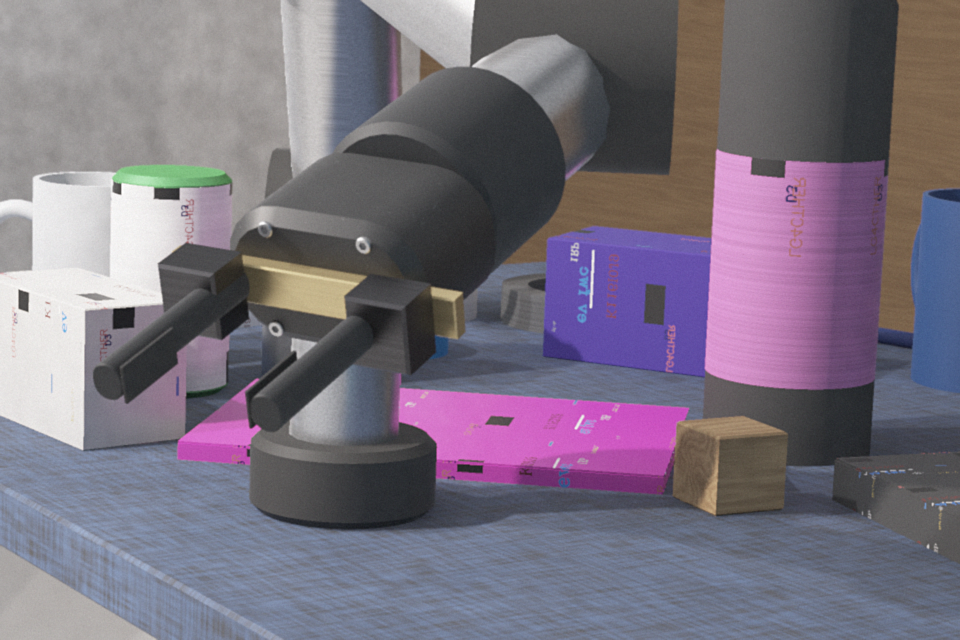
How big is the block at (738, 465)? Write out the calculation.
Physical span: about 5.3 cm
Edges: (674, 463), (785, 468)
Span in the image = sqrt((785 - 674)^2 + (468 - 463)^2) = 111 px
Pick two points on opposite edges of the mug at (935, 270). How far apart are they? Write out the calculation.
Physical span: about 12.3 cm
Edges: (935, 190), (935, 388)
Span in the image = 388 - 190 = 198 px
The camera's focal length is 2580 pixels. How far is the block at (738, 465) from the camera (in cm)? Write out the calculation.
Distance from the camera = focal length * physical span / span in the image = 2580 * 5.3 / 111 = 123.2 cm
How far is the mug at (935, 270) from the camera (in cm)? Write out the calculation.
Distance from the camera = focal length * physical span / span in the image = 2580 * 12.3 / 198 = 160.3 cm
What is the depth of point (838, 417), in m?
1.31
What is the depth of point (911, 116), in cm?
467.6
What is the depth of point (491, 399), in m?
1.40
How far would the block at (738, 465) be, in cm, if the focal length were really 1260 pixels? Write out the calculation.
Distance from the camera = focal length * physical span / span in the image = 1260 * 5.3 / 111 = 60.2 cm
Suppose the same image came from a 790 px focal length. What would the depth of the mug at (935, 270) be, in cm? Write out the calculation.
Distance from the camera = focal length * physical span / span in the image = 790 * 12.3 / 198 = 49.1 cm
